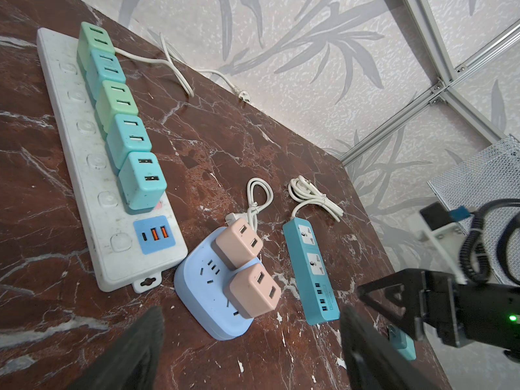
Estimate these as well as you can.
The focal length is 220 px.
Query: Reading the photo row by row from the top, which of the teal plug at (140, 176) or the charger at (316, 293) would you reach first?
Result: the teal plug
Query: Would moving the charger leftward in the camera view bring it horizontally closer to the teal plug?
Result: yes
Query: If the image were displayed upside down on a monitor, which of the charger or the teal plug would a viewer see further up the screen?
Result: the charger
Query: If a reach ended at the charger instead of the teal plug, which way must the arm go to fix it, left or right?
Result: left
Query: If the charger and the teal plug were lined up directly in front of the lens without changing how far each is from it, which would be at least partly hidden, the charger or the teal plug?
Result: the charger
